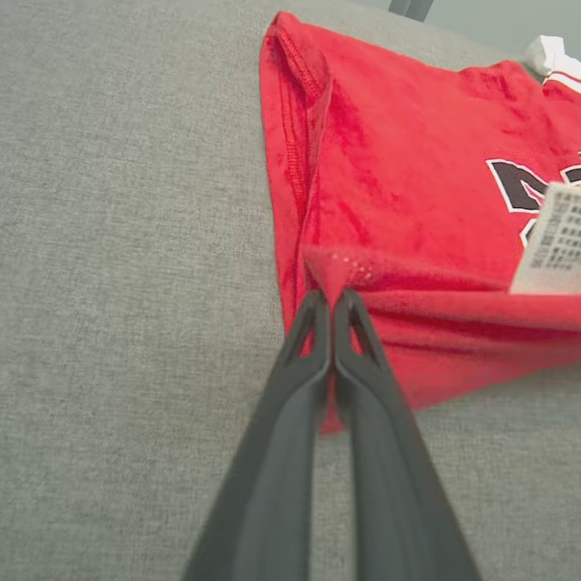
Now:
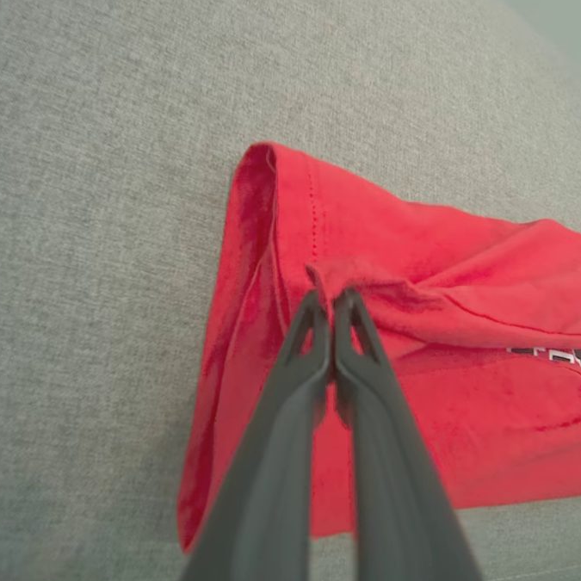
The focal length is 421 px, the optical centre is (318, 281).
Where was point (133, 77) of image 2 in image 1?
[219, 200]
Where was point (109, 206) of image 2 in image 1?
[218, 296]
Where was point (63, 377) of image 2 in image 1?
[203, 433]
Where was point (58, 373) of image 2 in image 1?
[199, 430]
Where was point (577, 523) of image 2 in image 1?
out of view
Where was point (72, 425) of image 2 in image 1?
[215, 471]
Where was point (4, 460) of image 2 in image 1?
[169, 505]
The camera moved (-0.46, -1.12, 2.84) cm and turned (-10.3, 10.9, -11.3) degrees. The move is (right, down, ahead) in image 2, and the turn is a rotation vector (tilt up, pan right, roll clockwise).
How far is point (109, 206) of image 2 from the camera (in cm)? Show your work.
Same point in image 1: (218, 296)
Lens distortion: small
Corrected for the turn = (218, 296) rotated by (10.3, -10.9, 11.3) degrees = (133, 189)
Disparity in x = 133 - 109 = 24 px
Pixels from centre = 133 - 318 = -185 px
Depth = (focal length × move right - pixels from centre × move ahead) / disparity = (421 × (-0.46) - (-185) × 2.84) / 24 = (-193.66 - (-525.4)) / 24 = 331.74 / 24 = 13.8 cm
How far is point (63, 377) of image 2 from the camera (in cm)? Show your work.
Same point in image 1: (203, 433)
Lens distortion: small
Corrected for the turn = (203, 433) rotated by (10.3, -10.9, 11.3) degrees = (97, 327)
Disparity in y = 327 - 377 = -50 px
Pixels from centre = 327 - 281 = 46 px
Depth = (focal length × move down - pixels from centre × move ahead) / disparity = (421 × (-1.12) - 46 × 2.84) / (-50) = (-471.52 - 130.64) / (-50) = -602.16 / (-50) = 12.0 cm
